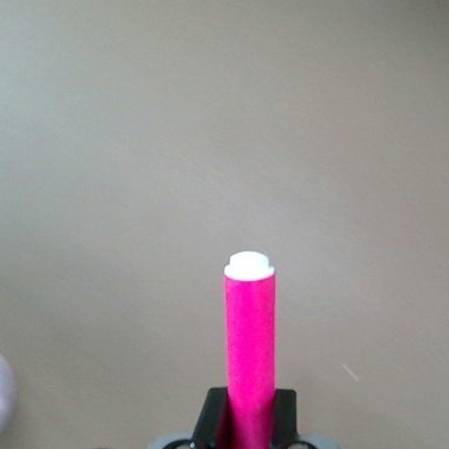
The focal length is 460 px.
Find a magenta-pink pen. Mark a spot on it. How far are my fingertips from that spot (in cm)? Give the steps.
Where the fingertips would meet: at (254, 419), depth ≈ 16.4 cm
Magenta-pink pen: at (249, 274), depth ≈ 13.1 cm
Forward = object depth − fingertip depth = 13.1 − 16.4 = -3.3 cm
Right of the fingertips ≈ 0.1 cm
Down from the fingertips ≈ -5.3 cm
Total distance = √(forward² + right² + down²) = √((-3.3)² + 0.1² + (-5.3)²) = 6.2 cm
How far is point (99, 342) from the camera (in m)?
0.359
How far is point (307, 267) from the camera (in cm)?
35.0
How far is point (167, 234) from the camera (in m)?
0.370
